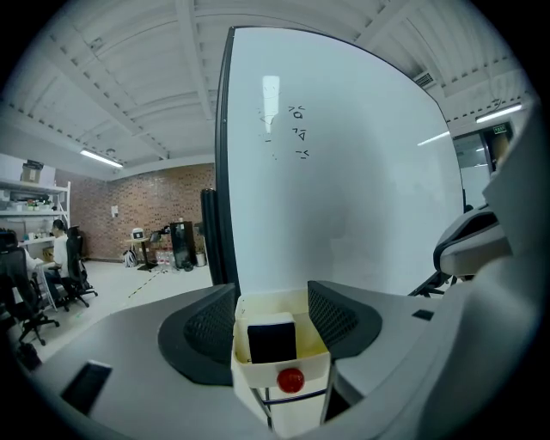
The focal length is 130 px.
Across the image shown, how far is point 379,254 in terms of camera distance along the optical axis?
213 millimetres

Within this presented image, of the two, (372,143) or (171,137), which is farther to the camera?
(171,137)

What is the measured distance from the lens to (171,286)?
67.80 inches

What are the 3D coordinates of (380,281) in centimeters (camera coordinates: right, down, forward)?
(23.0, 13.8, 21.6)

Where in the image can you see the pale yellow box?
(279, 369)

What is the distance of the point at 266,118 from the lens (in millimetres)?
182

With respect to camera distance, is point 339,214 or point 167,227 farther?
point 167,227

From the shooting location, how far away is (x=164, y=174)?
8.830 ft

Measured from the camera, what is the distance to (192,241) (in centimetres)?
261.0

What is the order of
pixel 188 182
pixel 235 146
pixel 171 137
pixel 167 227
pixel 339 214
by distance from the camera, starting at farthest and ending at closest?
pixel 188 182 > pixel 167 227 > pixel 171 137 > pixel 339 214 > pixel 235 146

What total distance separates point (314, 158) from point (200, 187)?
3.43 metres

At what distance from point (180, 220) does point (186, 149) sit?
1778mm

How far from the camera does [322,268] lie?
20.0 cm

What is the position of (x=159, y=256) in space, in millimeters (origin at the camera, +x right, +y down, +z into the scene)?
(-2506, 857, 2246)

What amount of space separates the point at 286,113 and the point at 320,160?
100 mm

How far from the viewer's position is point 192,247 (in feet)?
8.46

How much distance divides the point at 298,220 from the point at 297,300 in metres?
0.12

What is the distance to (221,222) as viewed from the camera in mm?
178
